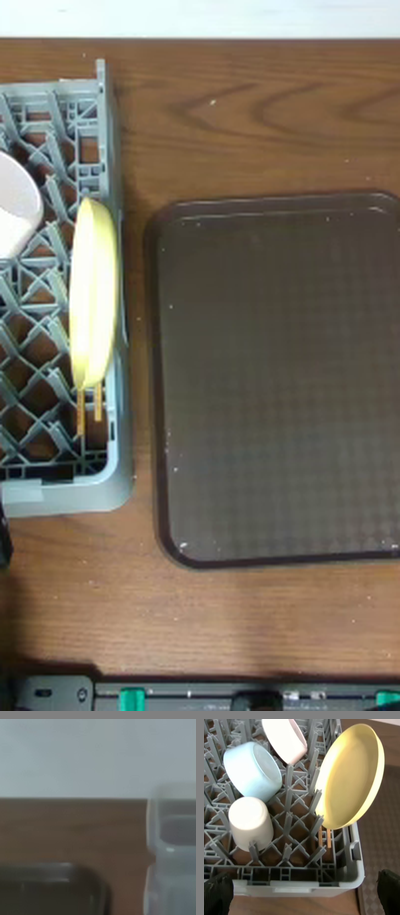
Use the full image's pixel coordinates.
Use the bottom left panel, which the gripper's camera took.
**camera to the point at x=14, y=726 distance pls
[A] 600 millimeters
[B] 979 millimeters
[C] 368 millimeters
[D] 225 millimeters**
A

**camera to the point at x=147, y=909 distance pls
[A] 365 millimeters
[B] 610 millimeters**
A

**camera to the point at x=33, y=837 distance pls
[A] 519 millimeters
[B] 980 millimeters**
A

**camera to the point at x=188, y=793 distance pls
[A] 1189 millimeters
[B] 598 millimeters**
B

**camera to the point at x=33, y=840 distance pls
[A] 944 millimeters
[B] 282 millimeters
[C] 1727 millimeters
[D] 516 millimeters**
D

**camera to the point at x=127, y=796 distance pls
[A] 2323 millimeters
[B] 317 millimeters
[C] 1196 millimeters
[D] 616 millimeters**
D

